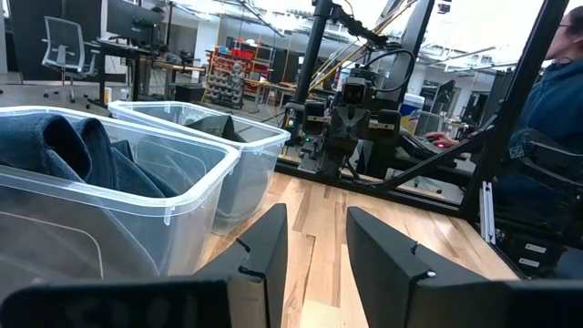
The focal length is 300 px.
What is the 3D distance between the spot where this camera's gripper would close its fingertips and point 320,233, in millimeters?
379

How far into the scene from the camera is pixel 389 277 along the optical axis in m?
0.07

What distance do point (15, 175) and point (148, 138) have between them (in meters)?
0.22

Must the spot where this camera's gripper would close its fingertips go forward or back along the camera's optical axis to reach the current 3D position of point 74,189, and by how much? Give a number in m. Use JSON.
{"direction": "forward", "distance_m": 0.101}

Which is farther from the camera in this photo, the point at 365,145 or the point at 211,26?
the point at 211,26

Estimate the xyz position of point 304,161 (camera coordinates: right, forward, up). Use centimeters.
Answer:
(2.6, 72.5, 1.1)

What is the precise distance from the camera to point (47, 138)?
234 millimetres

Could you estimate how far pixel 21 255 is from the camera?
245 millimetres

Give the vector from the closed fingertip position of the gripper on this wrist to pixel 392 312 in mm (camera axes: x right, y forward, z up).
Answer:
(13, -40, -16)

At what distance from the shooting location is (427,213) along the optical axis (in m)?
0.65

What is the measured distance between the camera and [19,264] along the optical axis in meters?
0.25

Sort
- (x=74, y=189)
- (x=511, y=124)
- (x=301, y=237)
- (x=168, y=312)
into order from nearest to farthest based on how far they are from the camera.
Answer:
(x=168, y=312) → (x=74, y=189) → (x=301, y=237) → (x=511, y=124)

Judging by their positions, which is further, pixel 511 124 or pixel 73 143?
pixel 511 124

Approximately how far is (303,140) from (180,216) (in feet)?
1.87

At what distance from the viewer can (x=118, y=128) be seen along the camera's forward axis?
1.403ft

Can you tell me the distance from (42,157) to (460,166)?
0.83 metres

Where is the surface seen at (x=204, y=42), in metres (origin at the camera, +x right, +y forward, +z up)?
(-1.356, 4.441, 1.875)

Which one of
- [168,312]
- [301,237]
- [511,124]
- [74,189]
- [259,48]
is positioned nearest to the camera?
[168,312]

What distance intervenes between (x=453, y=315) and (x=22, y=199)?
29.2 centimetres

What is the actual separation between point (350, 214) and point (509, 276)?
1.705ft

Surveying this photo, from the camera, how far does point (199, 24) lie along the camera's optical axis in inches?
172.58

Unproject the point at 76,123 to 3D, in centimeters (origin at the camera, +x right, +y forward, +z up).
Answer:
(-23.8, 31.8, 4.7)

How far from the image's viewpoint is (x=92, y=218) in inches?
8.89

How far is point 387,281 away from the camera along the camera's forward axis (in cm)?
7.2

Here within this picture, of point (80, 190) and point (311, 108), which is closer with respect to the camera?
point (80, 190)

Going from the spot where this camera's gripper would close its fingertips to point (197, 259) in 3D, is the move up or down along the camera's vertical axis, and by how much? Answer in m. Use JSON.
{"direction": "down", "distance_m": 0.090}

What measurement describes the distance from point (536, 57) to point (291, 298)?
674mm
